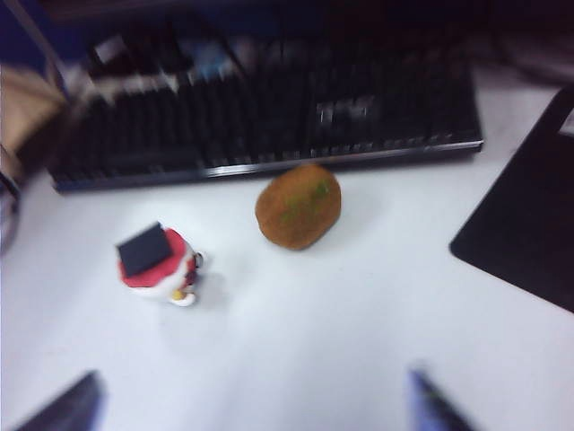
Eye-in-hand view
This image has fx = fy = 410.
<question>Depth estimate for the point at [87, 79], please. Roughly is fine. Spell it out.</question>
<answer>fifty-six centimetres</answer>
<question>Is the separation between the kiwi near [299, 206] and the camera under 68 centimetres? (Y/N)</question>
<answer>Y</answer>
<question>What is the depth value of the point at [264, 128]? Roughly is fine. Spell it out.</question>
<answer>thirty-seven centimetres</answer>
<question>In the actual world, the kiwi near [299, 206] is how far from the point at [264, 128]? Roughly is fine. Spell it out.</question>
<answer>eleven centimetres</answer>
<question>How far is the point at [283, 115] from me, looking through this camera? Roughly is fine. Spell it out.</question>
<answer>thirty-seven centimetres</answer>
